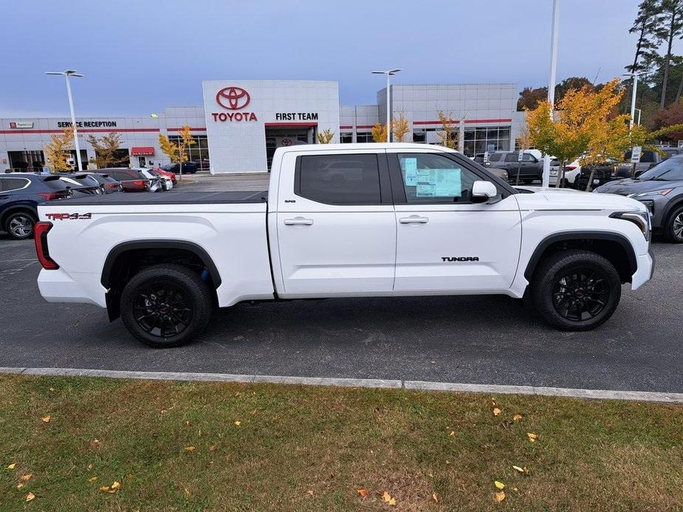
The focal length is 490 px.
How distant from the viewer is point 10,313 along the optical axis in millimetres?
6246

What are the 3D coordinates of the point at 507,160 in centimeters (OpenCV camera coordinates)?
(896, -516, 2628)

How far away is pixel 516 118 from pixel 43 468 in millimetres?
56232

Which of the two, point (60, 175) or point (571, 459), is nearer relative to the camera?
point (571, 459)

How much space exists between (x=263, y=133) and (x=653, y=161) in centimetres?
3784

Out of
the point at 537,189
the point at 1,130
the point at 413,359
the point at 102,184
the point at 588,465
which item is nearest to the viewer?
the point at 588,465

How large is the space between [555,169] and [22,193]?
70.4 feet

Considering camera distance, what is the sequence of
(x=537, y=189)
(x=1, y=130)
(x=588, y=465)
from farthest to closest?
1. (x=1, y=130)
2. (x=537, y=189)
3. (x=588, y=465)

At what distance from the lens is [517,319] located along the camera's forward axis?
5.36 m

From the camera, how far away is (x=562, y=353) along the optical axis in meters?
4.44

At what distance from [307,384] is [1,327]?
411cm

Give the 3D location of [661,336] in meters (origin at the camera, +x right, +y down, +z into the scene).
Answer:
(3.14, 0.79, 4.79)

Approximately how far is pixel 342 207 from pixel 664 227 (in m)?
7.74

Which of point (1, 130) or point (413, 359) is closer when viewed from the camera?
point (413, 359)

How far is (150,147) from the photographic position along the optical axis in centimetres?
5781

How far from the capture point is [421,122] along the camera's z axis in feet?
172

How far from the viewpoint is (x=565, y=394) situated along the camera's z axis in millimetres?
3572

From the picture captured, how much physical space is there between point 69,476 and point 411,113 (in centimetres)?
5268

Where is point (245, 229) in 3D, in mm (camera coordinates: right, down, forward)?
(-875, -239, 4441)

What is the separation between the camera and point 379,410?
11.3 ft

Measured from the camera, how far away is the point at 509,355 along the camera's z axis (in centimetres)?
442

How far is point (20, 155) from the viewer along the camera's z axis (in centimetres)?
5616

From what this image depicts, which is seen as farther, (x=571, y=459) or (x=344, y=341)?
(x=344, y=341)
